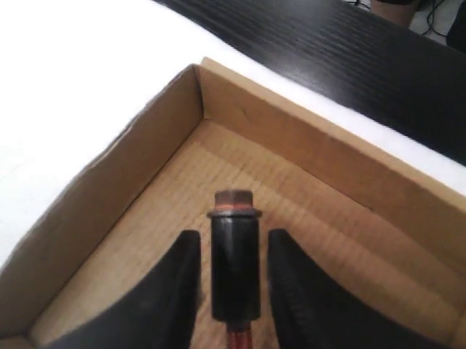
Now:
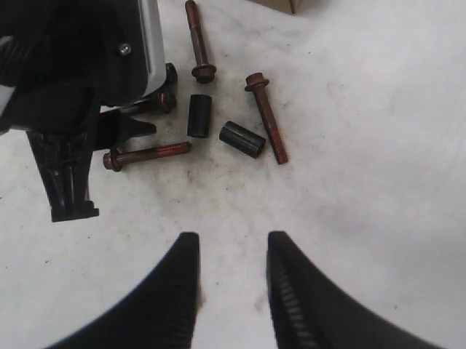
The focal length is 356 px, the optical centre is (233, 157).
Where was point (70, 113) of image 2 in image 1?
moved
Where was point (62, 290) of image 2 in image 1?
out of view
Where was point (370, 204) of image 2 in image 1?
out of view
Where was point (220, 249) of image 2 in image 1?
out of view
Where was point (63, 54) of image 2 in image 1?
moved
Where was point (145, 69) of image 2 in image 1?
moved
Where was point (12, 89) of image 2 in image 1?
moved
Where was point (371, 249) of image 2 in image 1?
out of view
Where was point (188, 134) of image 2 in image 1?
out of view
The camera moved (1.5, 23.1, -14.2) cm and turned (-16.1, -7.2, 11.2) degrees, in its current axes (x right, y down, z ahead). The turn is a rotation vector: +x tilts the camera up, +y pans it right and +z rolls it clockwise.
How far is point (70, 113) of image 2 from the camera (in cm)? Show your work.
Same point in image 1: it moved, so can't triangulate
Estimated depth ~ 18.2 cm
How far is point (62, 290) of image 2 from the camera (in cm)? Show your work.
Same point in image 1: out of view, so can't triangulate
Estimated depth ~ 31.8 cm
